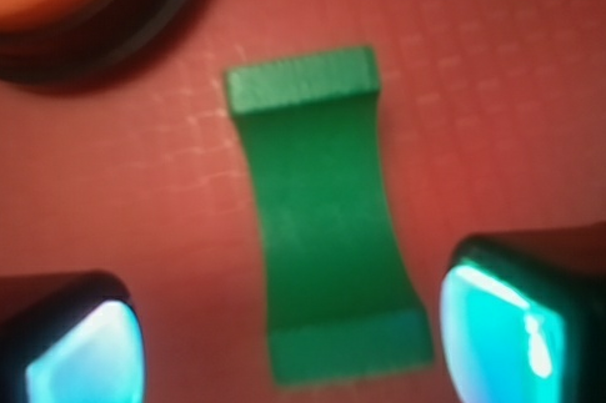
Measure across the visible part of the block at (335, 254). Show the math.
True size: about 6.1 cm
Edges: (303, 56), (355, 377)
Size in the image = sqrt((355 - 303)^2 + (377 - 56)^2) = 325 px
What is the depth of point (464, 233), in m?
0.10
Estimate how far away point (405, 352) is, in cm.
7.4
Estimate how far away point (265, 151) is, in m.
0.09
